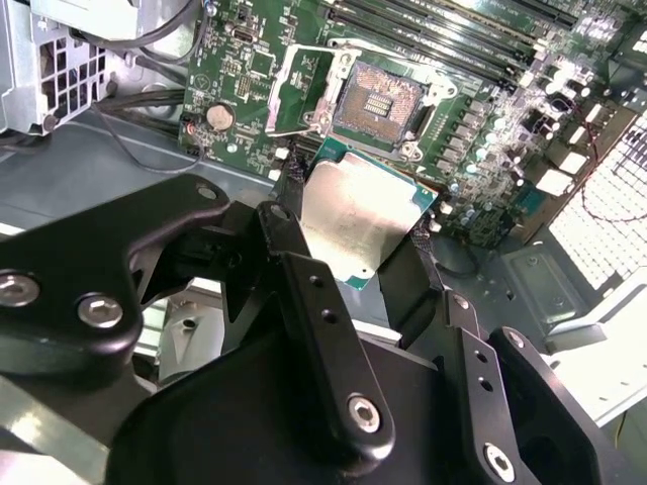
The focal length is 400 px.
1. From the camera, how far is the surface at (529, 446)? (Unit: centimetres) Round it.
10
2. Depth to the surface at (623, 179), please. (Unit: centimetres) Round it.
27
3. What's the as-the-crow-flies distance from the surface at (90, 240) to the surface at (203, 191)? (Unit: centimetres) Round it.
3
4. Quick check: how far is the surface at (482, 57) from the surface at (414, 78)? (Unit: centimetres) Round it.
5
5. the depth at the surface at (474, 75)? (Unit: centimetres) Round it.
29
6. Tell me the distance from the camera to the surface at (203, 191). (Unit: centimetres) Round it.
10
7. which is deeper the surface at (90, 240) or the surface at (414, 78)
surface at (414, 78)
